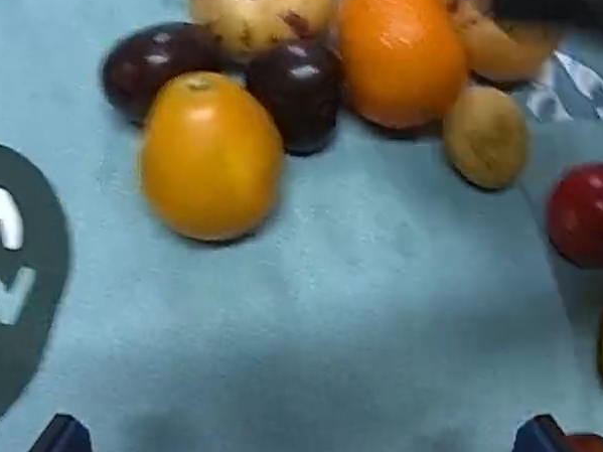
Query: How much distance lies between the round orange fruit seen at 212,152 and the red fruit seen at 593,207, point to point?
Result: 0.103 m
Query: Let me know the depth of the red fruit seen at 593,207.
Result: 0.157 m
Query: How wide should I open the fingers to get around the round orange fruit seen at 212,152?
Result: 0.035 m
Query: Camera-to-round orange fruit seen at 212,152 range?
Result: 0.144 m
